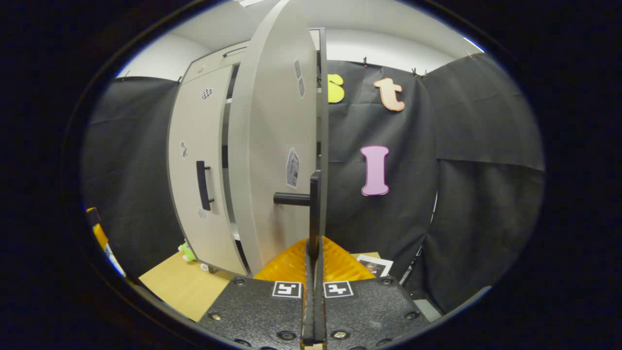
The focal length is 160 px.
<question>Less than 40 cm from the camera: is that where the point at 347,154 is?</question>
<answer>no</answer>
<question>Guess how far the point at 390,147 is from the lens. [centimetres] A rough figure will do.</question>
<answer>Roughly 82 cm.</answer>
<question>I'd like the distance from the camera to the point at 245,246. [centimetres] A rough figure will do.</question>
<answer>Roughly 11 cm from the viewpoint.</answer>
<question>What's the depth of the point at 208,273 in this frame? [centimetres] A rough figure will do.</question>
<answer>That's 51 cm.</answer>
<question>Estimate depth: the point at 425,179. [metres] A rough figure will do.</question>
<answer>I'd say 0.82 m.</answer>
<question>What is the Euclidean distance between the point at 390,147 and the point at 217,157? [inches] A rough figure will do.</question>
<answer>About 34 in.</answer>
